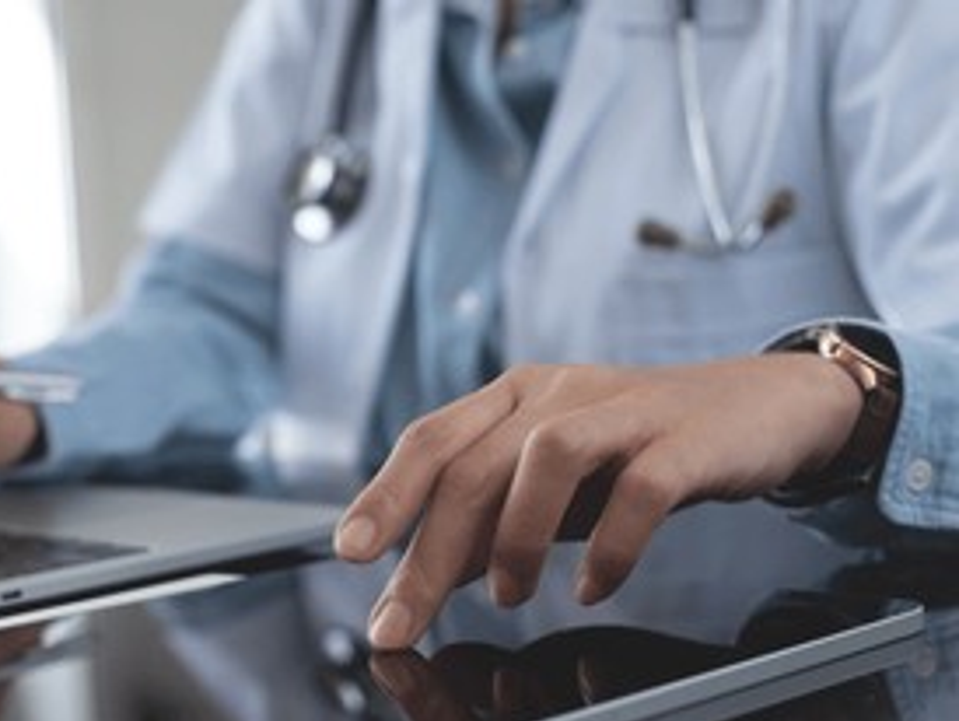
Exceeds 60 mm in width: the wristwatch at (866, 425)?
No.
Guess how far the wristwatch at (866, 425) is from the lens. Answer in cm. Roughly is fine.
The wristwatch at (866, 425) lies at roughly 100 cm from the camera.
